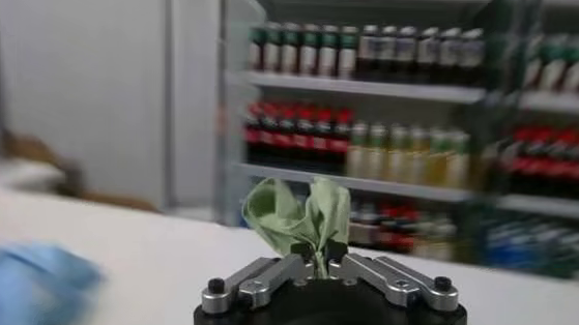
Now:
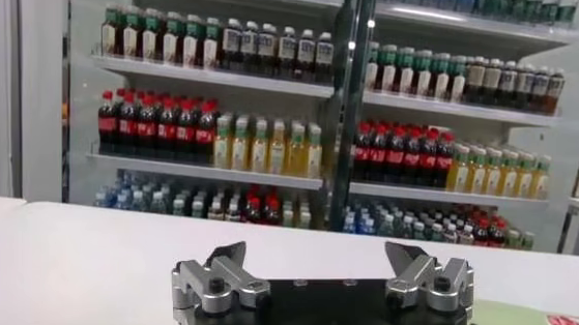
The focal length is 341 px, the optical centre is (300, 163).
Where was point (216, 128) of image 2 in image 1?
[352, 138]
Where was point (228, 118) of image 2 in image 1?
[364, 127]
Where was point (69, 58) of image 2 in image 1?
[223, 77]
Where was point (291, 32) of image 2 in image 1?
[435, 33]
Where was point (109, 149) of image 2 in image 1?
[254, 159]
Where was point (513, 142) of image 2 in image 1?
out of view
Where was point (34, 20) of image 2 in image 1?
[182, 40]
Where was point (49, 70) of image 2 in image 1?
[193, 83]
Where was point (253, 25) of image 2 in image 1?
[392, 29]
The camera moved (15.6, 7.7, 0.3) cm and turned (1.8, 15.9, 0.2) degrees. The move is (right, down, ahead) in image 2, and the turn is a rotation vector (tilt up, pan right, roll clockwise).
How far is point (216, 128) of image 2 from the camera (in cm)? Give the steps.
In image 1: (352, 138)
Lens distortion: small
With the camera's turn undone = (352, 138) rotated by (-1.8, -15.9, -0.2) degrees = (257, 149)
Shift in x = 257 − 216 = 41 px
Pixels from centre = 257 − 300 = -43 px
Depth = (focal length × move right − pixels from centre × move ahead) / shift = (341 × 15.6 − (-43) × 0.3) / 41 = (5319.6 − (-12.9)) / 41 = 5332.5 / 41 = 130.1 cm
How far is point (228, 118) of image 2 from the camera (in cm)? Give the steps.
In image 1: (364, 127)
Lens distortion: small
With the camera's turn undone = (364, 127) rotated by (-1.8, -15.9, -0.2) degrees = (268, 138)
Shift in x = 268 − 228 = 40 px
Pixels from centre = 268 − 300 = -32 px
Depth = (focal length × move right − pixels from centre × move ahead) / shift = (341 × 15.6 − (-32) × 0.3) / 40 = (5319.6 − (-9.6)) / 40 = 5329.2 / 40 = 133.2 cm
